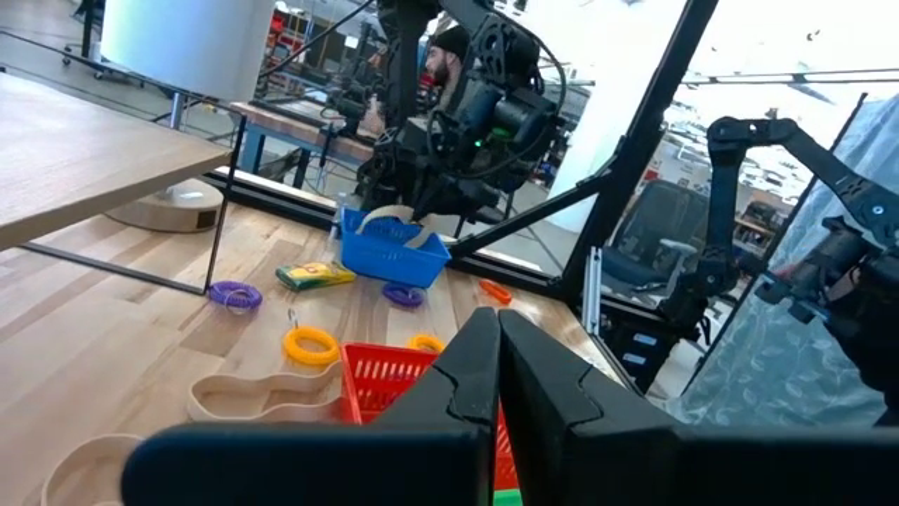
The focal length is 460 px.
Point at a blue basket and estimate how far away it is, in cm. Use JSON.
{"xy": [375, 255], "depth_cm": 61.0}
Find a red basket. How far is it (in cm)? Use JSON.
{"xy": [382, 367], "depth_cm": 36.5}
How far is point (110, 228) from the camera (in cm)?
48.5
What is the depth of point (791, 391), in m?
1.88
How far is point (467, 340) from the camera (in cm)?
8.7
